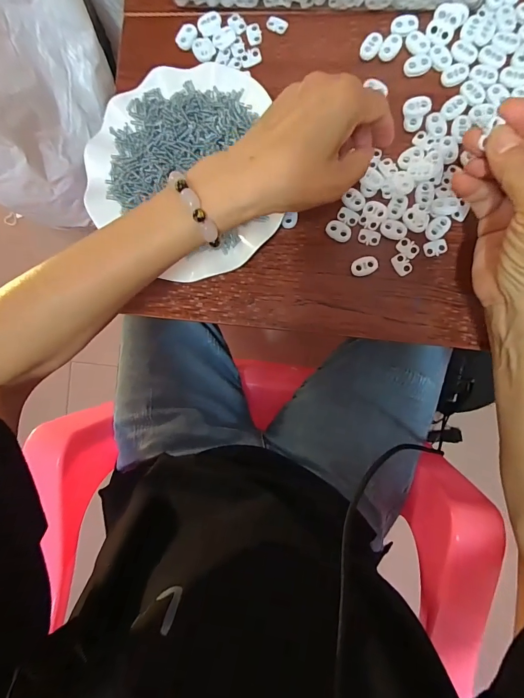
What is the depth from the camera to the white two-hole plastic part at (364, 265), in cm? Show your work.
Edges: (350, 266), (378, 266)
Actual size parallel to the image plane ~ 2.4 cm
Apparent size = 378 - 350 = 28 px
Focal length ~ 360 px
Depth = focal length * actual size / apparent size = 360 * 2.4 / 28 = 30.9 cm
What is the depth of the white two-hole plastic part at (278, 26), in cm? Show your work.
Edges: (266, 21), (287, 29)
Actual size parallel to the image plane ~ 2.0 cm
Apparent size = sqrt((287 - 266)**2 + (29 - 21)**2) = 22 px
Depth = focal length * actual size / apparent size = 360 * 2.0 / 22 = 32.7 cm
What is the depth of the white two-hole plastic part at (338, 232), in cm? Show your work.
Edges: (327, 224), (350, 237)
Actual size parallel to the image plane ~ 2.4 cm
Apparent size = sqrt((350 - 327)**2 + (237 - 224)**2) = 26 px
Depth = focal length * actual size / apparent size = 360 * 2.4 / 26 = 33.2 cm
